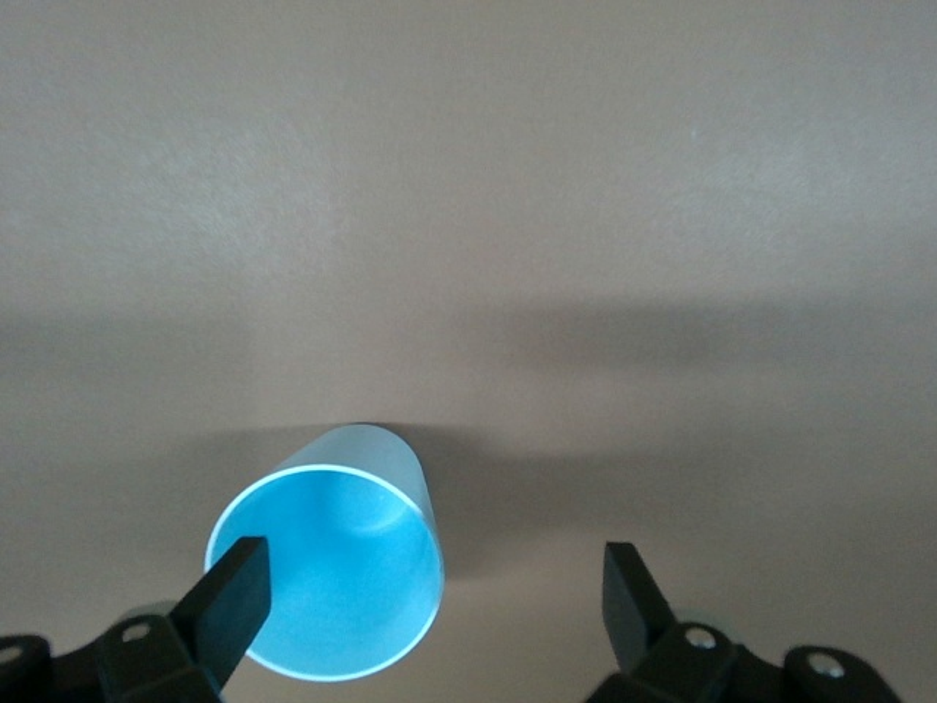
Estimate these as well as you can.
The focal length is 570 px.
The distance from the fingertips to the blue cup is 11.6 centimetres.
